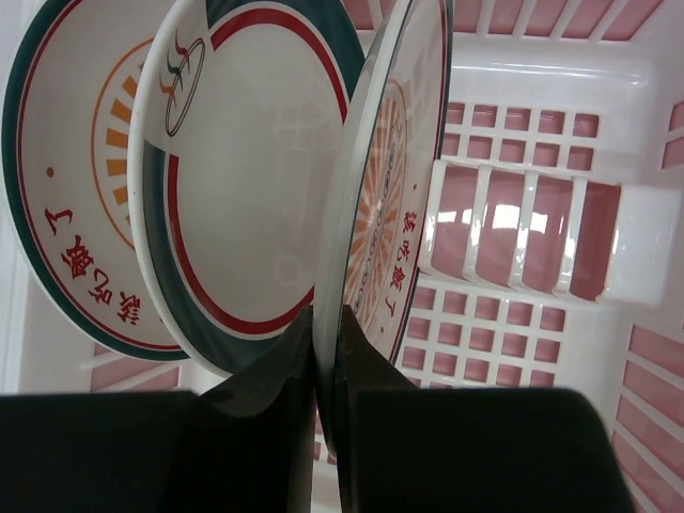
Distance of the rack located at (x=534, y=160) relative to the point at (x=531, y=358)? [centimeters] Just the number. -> 12.1
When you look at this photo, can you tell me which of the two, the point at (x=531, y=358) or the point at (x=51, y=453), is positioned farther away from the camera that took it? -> point at (x=531, y=358)
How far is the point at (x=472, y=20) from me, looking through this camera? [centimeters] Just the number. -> 23.1
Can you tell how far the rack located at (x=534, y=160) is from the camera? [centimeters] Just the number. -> 25.8
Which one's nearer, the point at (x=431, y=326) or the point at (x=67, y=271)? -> point at (x=67, y=271)
